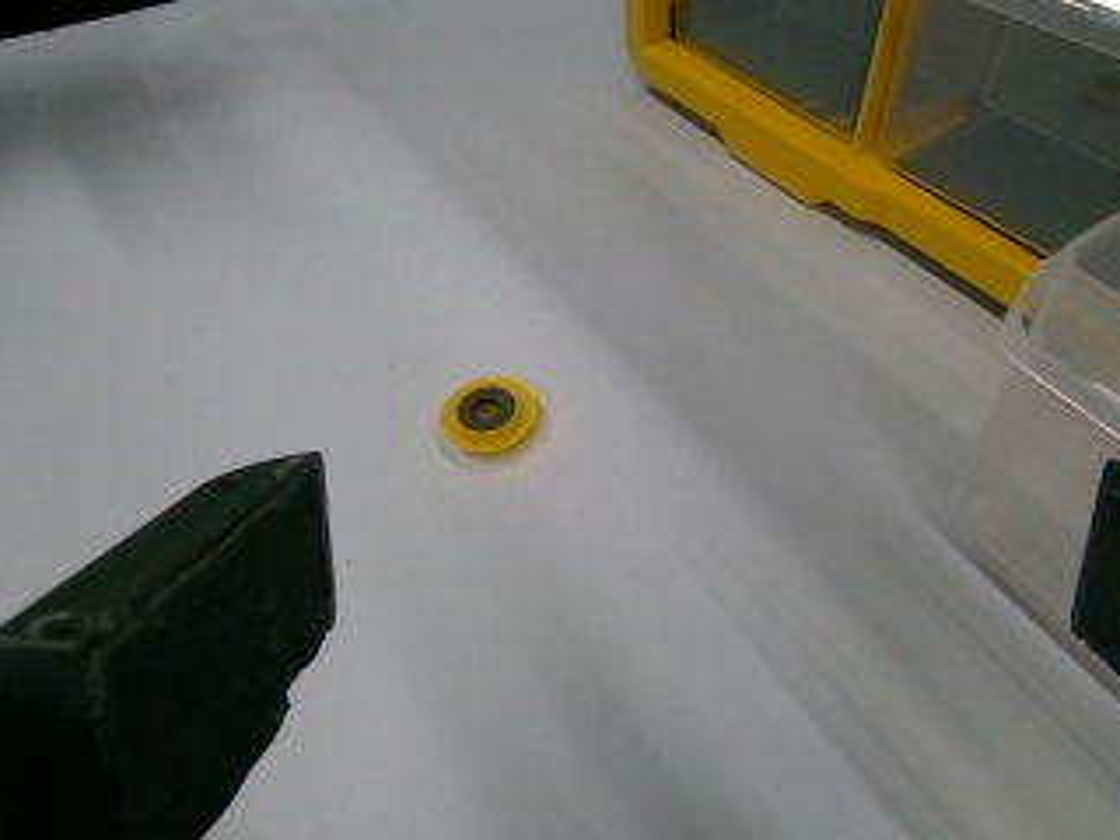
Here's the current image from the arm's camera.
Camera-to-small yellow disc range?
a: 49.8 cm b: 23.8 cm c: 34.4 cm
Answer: b
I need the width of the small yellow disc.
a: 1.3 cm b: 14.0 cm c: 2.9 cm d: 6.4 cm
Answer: c
